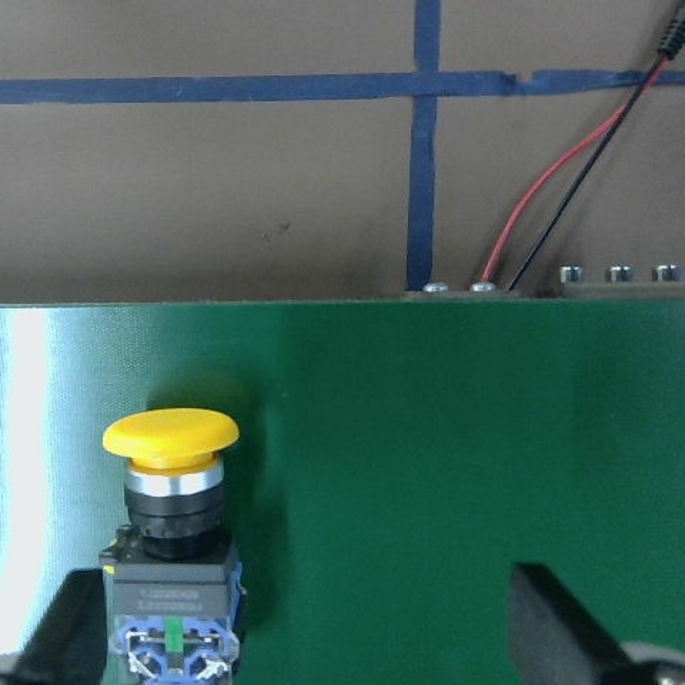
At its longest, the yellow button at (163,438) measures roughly 1.5 in.
